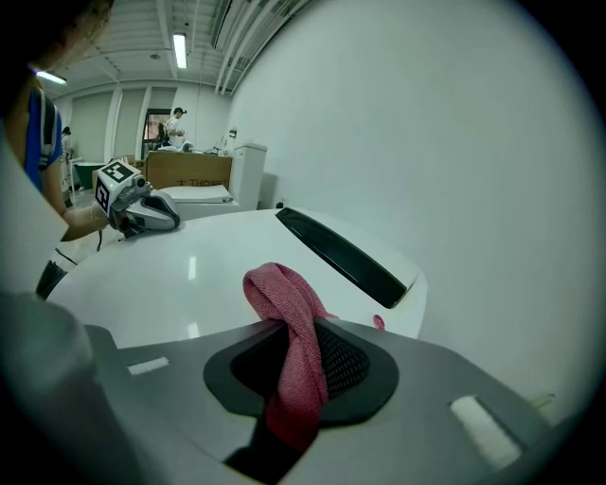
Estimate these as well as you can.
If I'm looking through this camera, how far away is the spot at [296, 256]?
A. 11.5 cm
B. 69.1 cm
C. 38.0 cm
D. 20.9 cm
D. 20.9 cm
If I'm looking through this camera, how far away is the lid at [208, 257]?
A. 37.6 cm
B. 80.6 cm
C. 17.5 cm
C. 17.5 cm
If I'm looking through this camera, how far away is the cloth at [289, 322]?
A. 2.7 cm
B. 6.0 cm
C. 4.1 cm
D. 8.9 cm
D. 8.9 cm
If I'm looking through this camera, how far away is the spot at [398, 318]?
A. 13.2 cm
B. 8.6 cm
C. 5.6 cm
A. 13.2 cm
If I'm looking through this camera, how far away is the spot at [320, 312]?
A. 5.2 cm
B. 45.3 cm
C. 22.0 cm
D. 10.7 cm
D. 10.7 cm
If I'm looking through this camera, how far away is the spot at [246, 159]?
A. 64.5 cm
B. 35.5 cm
A. 64.5 cm
